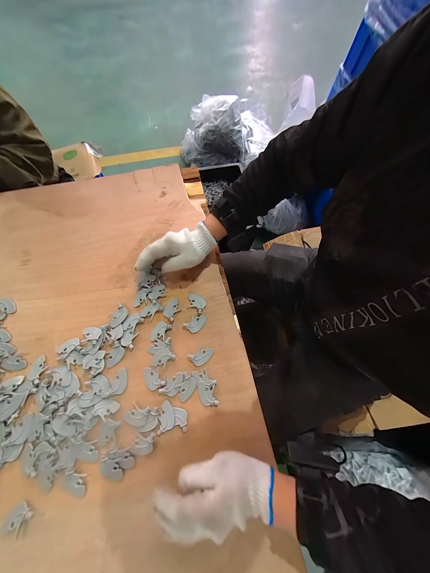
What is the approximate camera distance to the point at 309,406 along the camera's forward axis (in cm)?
40.9

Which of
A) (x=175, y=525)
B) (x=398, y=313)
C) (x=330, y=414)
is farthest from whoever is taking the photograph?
(x=330, y=414)

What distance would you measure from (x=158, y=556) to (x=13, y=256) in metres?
0.629

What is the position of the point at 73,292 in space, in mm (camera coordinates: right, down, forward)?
(-312, 14, 411)

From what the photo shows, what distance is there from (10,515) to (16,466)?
6.2cm

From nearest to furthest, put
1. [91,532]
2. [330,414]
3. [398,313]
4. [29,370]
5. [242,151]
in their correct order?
[398,313]
[91,532]
[29,370]
[330,414]
[242,151]

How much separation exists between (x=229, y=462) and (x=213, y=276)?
0.325 meters

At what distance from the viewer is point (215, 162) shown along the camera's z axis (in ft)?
3.673

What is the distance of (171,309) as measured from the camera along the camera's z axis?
15.66 inches

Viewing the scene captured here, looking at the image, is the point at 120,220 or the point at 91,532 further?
the point at 120,220

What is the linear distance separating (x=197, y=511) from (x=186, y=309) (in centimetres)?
29.5

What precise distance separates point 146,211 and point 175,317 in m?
0.293

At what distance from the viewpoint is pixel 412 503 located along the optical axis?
0.711 ft

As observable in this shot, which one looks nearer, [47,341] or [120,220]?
[47,341]

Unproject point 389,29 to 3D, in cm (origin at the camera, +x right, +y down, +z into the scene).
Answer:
(58.4, -86.2, 62.6)

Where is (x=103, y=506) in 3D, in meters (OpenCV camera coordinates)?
(-0.177, 0.351, 0.298)

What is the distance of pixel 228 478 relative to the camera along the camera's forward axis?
0.261 meters

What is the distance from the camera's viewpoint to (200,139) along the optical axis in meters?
1.035

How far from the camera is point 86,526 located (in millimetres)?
288

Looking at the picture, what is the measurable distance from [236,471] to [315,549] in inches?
4.27

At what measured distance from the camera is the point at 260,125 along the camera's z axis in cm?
123.3

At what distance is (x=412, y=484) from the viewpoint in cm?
52.0

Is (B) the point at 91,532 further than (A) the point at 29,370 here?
No
